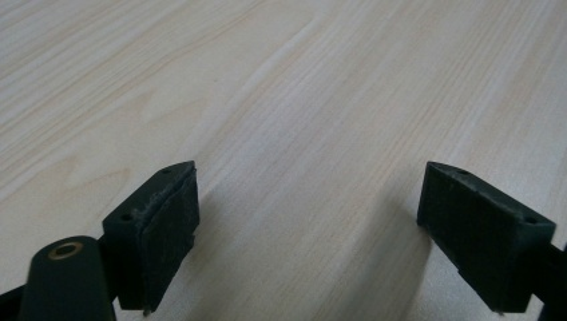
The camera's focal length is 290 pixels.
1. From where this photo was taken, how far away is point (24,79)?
13.1 cm.
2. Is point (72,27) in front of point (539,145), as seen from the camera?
No.
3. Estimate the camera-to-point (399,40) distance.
14.3 cm.
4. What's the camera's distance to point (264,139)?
11.9 cm.
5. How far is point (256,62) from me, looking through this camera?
13.6 cm.
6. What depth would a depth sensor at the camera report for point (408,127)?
12.1 cm.
